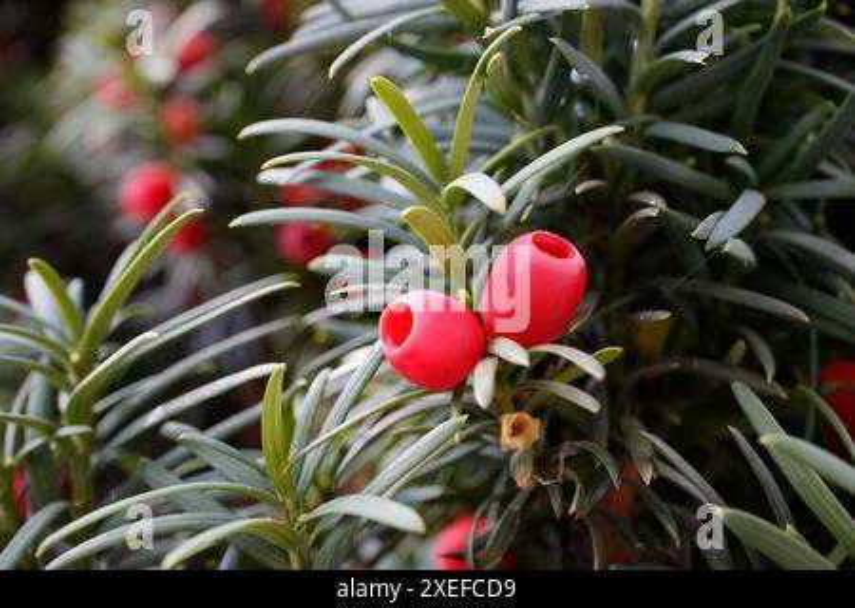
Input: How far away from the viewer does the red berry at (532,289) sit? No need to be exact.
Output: 138 mm
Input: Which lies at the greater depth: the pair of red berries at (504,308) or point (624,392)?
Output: point (624,392)
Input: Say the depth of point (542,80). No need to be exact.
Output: 165 mm
